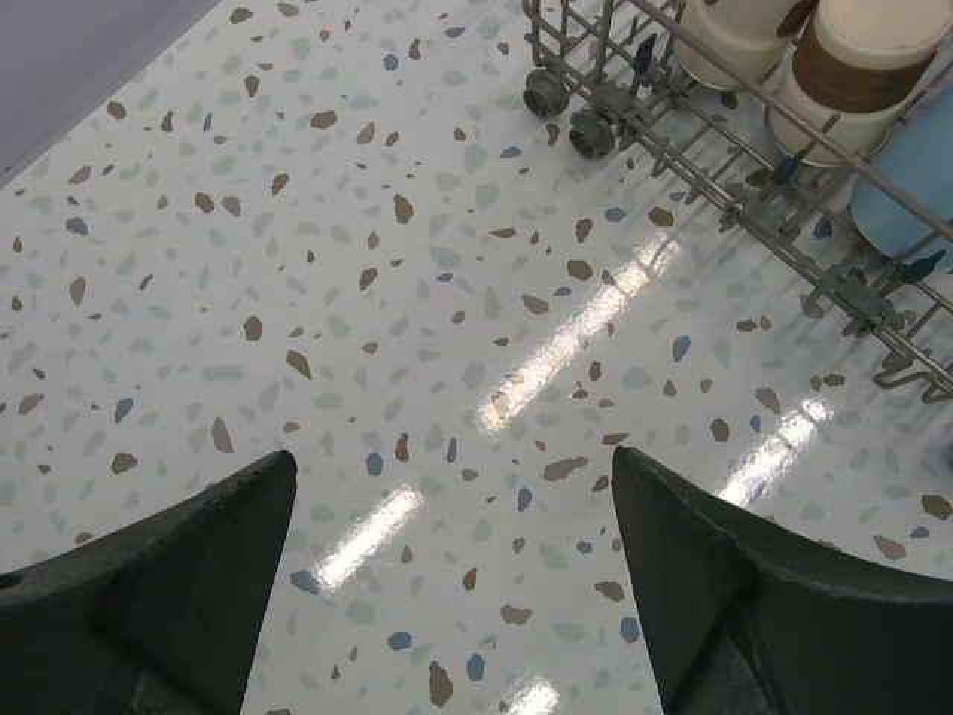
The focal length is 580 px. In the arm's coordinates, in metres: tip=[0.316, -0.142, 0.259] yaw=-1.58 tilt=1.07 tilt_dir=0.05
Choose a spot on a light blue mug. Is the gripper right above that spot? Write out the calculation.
Light blue mug: at (915, 160)
Where the gripper would land: (506, 482)
Error right in the picture ≈ 0.227 m
Error up in the picture ≈ 0.166 m
Picture right, in the arm's axes = (cos(yaw), sin(yaw)) = (cos(-1.58), sin(-1.58)) = (-0.009, -1.000)
Picture up, in the arm's axes = (-sin(yaw), cos(yaw)) = (1.000, -0.009)
Move = error right × picture right + error up × picture up = 0.227 × (-0.009, -1.000) + 0.166 × (1.000, -0.009) = (0.164, -0.228) m
Goal = tip + move = (0.316, -0.142) + (0.164, -0.228) = (0.480, -0.370) m
Length of the move = √(0.164² + (-0.228)²) = 0.281 m
Lined up (within 0.02 m)? 0.281 ≥ 0.02, so no
